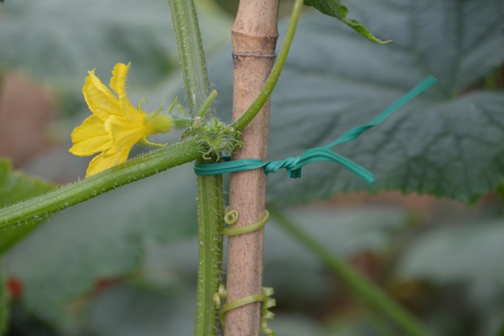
Depth of the point at (191, 56) from the viewer? Use cm.
Its depth is about 29.5 centimeters.
How far off is the flower petal near (122, 90) from whoever took this picture? Use cm.
The flower petal near (122, 90) sits about 26.7 centimeters away.
Relative to the camera, is the point at (424, 124) farther off than the point at (228, 162)?
yes
Is the green twist tie near (315, 152) in front of the point at (319, 129), as seen from the camera?
yes
Now find how far the green twist tie near (315, 152) is from the flower petal near (122, 90). Use cm.
7.0 centimeters
How far away does the yellow flower near (113, 123) sit from the point where this was shot? Use cm.
The depth is 26.9 centimeters.
How far apart, point to point, are the point at (191, 56) and the point at (228, 162)? Use cm.
Around 3.9 centimeters, point to point.
Quick check: how far is the point at (319, 129) from the yellow flower near (113, 123)? Use cm.
roughly 16.7 centimeters
